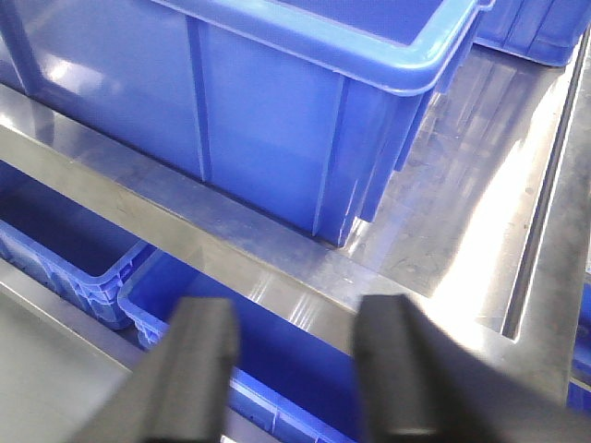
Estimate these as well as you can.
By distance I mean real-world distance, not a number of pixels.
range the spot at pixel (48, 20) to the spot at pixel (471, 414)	390 mm
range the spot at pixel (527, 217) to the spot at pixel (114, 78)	364 mm
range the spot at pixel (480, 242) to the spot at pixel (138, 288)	502 mm
